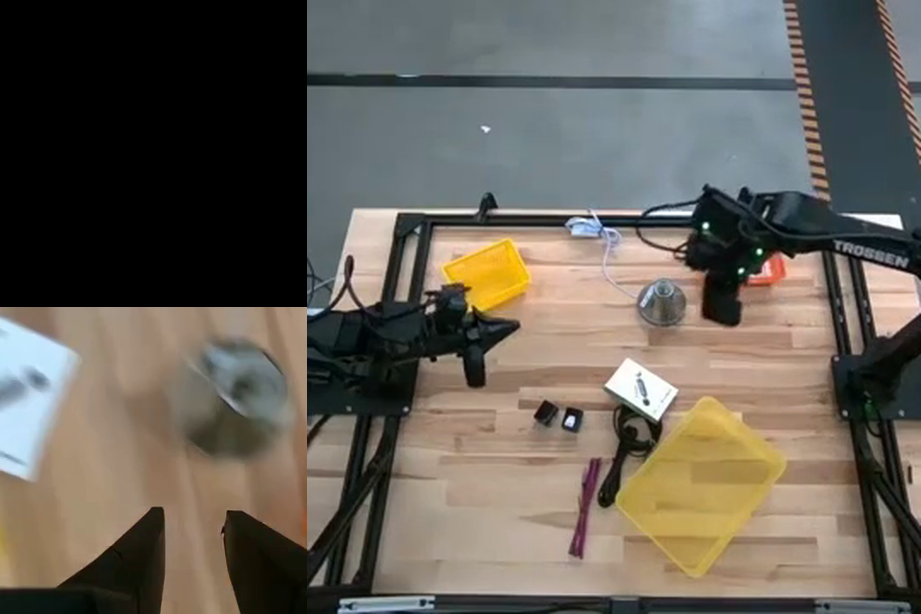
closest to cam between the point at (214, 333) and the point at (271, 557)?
point at (271, 557)
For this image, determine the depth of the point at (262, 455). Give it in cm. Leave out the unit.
27.4
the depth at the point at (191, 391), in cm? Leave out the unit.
27.5
